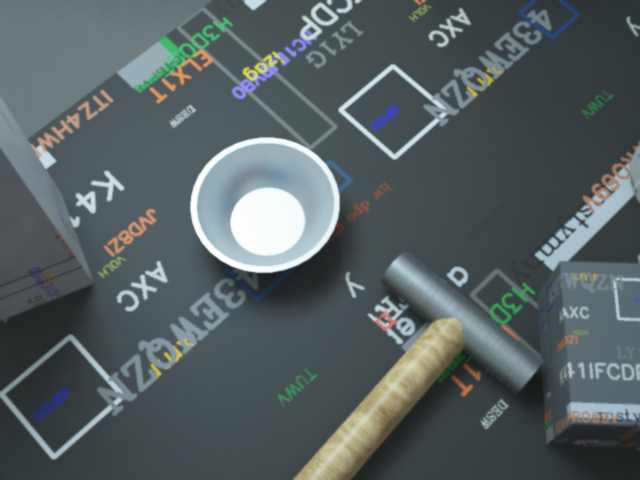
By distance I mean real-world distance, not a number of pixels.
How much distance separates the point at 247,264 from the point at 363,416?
124 millimetres

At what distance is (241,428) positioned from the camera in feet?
1.778

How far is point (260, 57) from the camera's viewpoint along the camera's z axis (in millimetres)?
651

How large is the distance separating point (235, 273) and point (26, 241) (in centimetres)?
14.2

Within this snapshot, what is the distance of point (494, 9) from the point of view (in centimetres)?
66.7

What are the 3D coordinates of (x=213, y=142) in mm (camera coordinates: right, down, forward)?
(-76, -69, 622)

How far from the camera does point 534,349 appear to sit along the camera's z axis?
22.10 inches

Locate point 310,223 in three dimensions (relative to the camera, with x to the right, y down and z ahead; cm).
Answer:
(-0.6, -1.1, 58.9)

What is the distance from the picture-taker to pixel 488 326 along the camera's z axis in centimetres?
54.1

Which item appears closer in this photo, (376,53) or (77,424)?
(77,424)

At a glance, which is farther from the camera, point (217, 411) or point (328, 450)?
point (217, 411)

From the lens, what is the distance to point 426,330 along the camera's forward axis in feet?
1.800

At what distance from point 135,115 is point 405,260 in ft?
0.743

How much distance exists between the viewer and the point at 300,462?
534 millimetres

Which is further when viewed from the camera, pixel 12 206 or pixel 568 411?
pixel 568 411

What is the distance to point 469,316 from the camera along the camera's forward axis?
0.543 m

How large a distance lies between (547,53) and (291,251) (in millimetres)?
249

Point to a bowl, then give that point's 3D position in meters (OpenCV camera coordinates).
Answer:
[265,205], at (-0.037, -0.024, 0.598)
